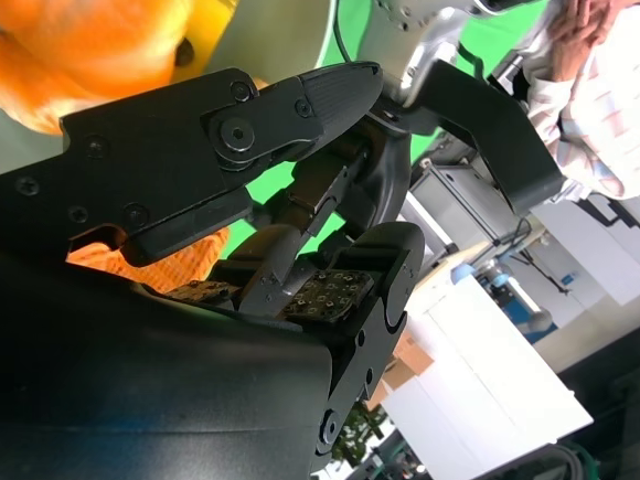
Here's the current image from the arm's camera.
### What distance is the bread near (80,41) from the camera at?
0.5 feet

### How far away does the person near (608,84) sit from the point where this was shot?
2.7 feet

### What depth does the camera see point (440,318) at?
7.9 feet

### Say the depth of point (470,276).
7.5 feet

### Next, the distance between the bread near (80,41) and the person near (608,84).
3.2 feet

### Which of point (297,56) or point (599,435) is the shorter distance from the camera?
Point (297,56)

